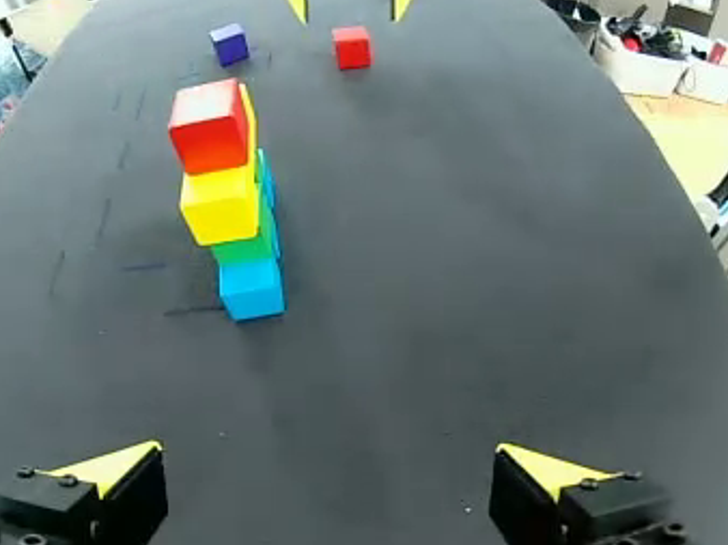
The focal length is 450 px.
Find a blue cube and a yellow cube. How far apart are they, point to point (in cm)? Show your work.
Blue cube: at (250, 285), depth ≈ 24.0 cm
Yellow cube: at (222, 205), depth ≈ 19.7 cm
Gap in the image plane ≈ 3.6 cm
Depth gap = 24.0 − 19.7 = 4.3 cm
Distance = √(gap in the image plane² + depth gap²) = √(3.6² + 4.3²) = 5.6 cm
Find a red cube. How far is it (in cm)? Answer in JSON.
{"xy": [207, 126], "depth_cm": 18.1}
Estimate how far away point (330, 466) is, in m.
0.215
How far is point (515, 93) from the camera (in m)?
0.350
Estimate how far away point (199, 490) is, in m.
0.214
